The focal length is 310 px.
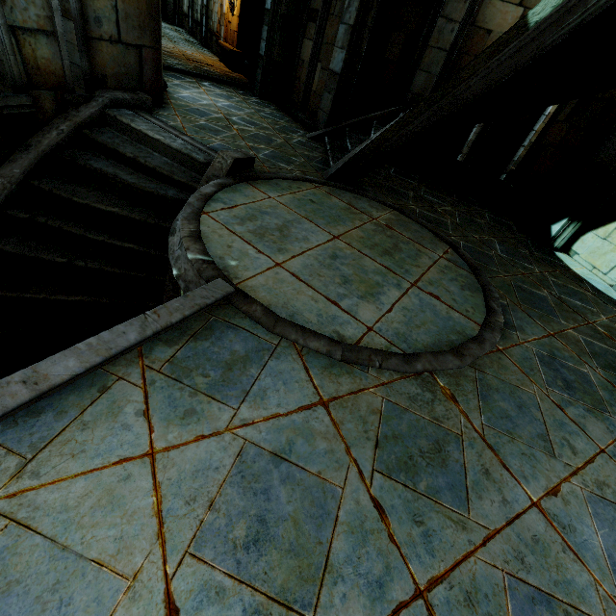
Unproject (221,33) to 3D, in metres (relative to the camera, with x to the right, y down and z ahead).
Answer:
(-3.26, -10.39, 11.65)

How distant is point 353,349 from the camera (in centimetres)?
224

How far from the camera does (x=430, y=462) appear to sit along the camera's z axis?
1780 millimetres

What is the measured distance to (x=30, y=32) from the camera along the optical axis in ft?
11.7

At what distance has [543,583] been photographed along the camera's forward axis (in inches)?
58.0

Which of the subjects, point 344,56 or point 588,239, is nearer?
point 588,239

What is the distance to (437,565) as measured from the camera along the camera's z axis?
141cm

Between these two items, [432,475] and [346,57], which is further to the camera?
[346,57]

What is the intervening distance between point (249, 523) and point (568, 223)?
634 cm

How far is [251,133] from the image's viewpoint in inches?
224

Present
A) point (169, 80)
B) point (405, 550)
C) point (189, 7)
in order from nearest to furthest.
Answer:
point (405, 550) < point (169, 80) < point (189, 7)

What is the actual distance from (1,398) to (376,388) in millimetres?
1959

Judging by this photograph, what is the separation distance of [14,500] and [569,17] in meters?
5.63

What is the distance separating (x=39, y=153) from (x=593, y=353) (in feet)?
22.4

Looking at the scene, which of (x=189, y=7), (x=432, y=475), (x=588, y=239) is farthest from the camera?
(x=189, y=7)

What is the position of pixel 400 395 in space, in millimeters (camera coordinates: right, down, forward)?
(629, 590, 2086)

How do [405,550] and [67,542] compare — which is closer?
[67,542]

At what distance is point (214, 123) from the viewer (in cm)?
550

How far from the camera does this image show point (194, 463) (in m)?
1.45

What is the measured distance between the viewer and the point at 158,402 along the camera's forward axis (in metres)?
1.61

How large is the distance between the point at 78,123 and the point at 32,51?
771mm

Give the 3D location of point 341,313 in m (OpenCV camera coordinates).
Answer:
(0.28, 0.04, 2.55)

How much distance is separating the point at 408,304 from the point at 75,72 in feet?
17.8
